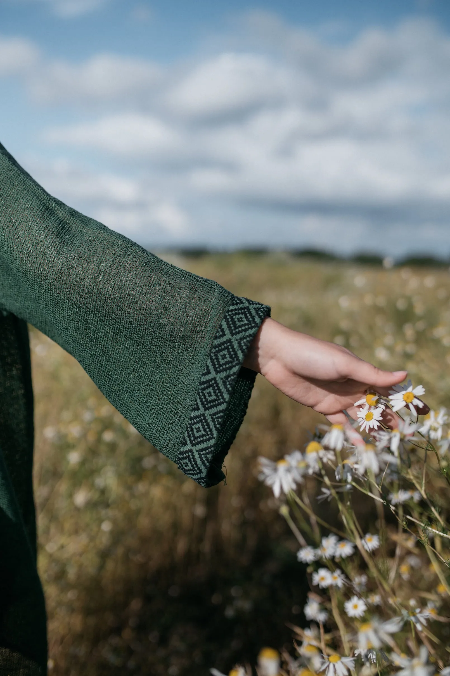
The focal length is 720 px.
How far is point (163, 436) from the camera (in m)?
0.738
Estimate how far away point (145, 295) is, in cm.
72.1
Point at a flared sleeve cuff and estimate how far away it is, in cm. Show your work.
Pixel: (222, 395)
Edge pixels: (197, 483), (247, 299)
Apparent size = √((247 − 197)² + (483 − 299)²) = 191 px
Physical size ≈ 19.0 cm
Distance = focal length × physical size / apparent size = 720 × 19.0 / 191 = 71.6 cm
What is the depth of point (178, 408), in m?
0.731
